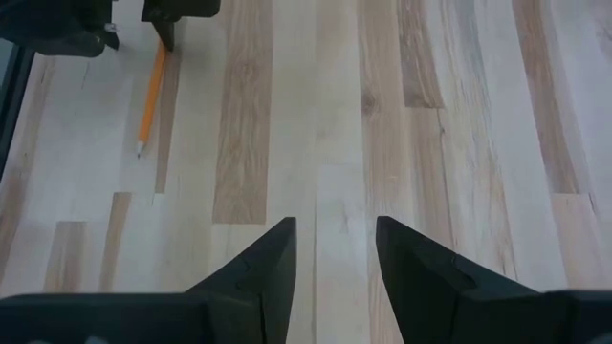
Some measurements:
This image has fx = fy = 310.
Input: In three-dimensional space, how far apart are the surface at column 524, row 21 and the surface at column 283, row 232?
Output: roughly 392 millimetres
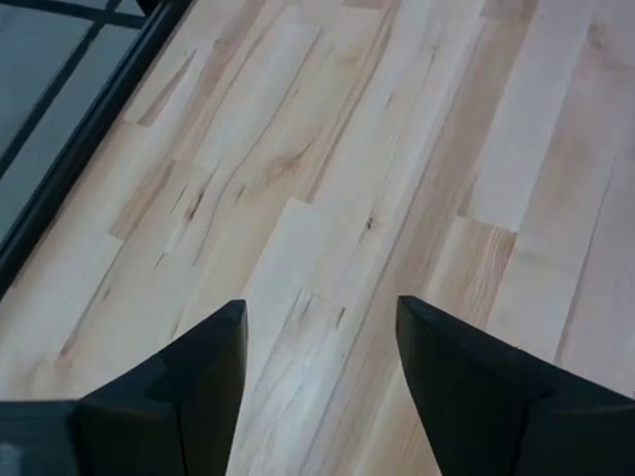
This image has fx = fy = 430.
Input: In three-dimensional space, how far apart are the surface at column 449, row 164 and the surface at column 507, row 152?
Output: roughly 43 millimetres
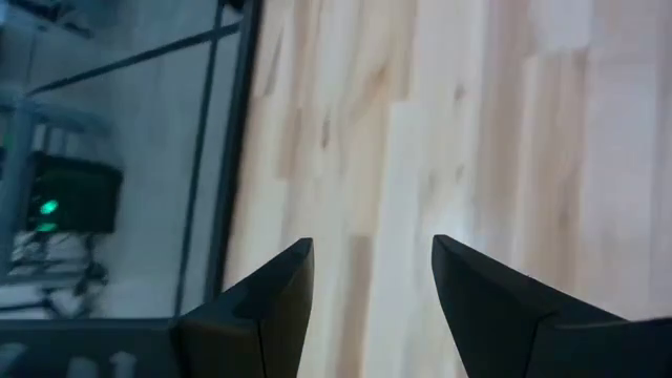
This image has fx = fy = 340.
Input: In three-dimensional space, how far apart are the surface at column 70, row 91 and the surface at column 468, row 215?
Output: roughly 4011 millimetres
